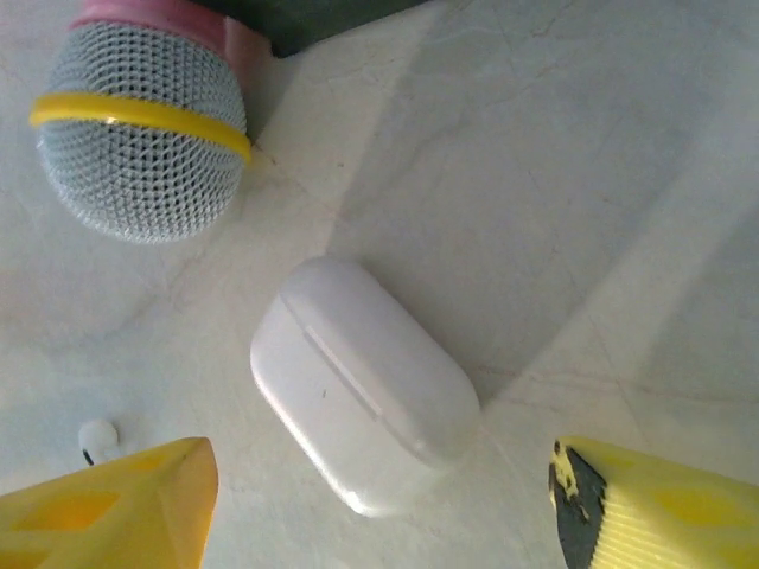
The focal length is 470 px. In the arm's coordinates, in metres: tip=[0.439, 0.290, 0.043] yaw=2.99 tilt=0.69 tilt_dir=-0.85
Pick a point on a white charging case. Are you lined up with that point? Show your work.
White charging case: at (381, 408)
Where the gripper would land if it went straight down: (395, 452)
Error right in the picture ~ -0.002 m
Error up in the picture ~ 0.009 m
Picture right, in the arm's axes = (cos(yaw), sin(yaw)) = (cos(2.99), sin(2.99)) = (-0.989, 0.151)
Picture up, in the arm's axes = (-sin(yaw), cos(yaw)) = (-0.151, -0.989)
Move = error right * picture right + error up * picture up = -0.002 * (-0.989, 0.151) + 0.009 * (-0.151, -0.989) = (0.001, -0.009) m
Goal = tip + move = (0.439, 0.290) + (0.001, -0.009) = (0.440, 0.281) m
Length of the move = sqrt(0.001**2 + (-0.009)**2) = 0.009 m
Lined up (within 0.02 m)? 0.009 < 0.02, so yes
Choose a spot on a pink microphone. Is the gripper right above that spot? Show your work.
Pink microphone: at (138, 117)
Where the gripper would land if it went straight down: (395, 452)
Error right in the picture ~ -0.050 m
Error up in the picture ~ 0.072 m
Picture right, in the arm's axes = (cos(yaw), sin(yaw)) = (cos(2.99), sin(2.99)) = (-0.989, 0.151)
Picture up, in the arm's axes = (-sin(yaw), cos(yaw)) = (-0.151, -0.989)
Move = error right * picture right + error up * picture up = -0.050 * (-0.989, 0.151) + 0.072 * (-0.151, -0.989) = (0.039, -0.079) m
Goal = tip + move = (0.439, 0.290) + (0.039, -0.079) = (0.478, 0.211) m
Length of the move = sqrt(0.039**2 + (-0.079)**2) = 0.088 m
Lined up (within 0.02 m)? 0.088 >= 0.02, so no
